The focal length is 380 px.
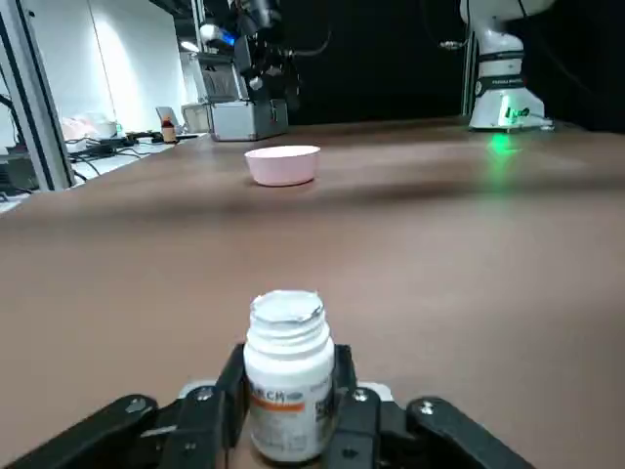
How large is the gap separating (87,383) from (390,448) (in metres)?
0.163

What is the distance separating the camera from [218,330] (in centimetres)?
22.6

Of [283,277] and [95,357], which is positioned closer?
[95,357]

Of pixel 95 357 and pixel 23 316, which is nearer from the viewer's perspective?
pixel 95 357

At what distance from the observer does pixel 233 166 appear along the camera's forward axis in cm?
77.2

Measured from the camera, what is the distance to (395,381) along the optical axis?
178 mm

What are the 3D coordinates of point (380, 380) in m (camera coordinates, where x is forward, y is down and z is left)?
(0.179, 0.067, -0.031)

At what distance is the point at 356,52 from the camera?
1.644 m

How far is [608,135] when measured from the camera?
0.874 meters

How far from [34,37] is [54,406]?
623 mm

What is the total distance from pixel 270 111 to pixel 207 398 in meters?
1.275

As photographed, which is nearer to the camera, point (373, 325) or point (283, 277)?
point (373, 325)

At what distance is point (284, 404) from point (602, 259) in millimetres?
278

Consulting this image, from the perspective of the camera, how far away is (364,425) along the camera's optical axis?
0.092m

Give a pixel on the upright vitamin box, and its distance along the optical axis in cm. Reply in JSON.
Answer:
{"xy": [288, 386], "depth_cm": 12.5}

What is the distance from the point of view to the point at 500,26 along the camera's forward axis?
1019mm

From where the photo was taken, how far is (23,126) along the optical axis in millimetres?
572

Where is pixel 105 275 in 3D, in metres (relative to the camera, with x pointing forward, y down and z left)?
(0.311, 0.029, 0.172)
